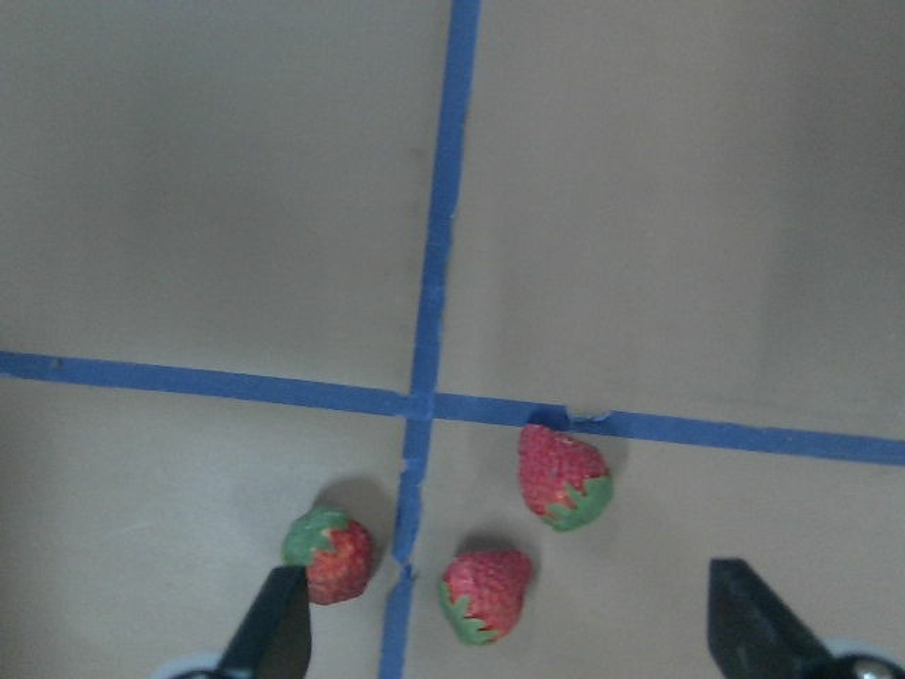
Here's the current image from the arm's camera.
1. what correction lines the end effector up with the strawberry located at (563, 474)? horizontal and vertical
Right by 2.3 centimeters / up by 0.8 centimeters.
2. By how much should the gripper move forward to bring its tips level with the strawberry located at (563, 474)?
5.9 centimeters.
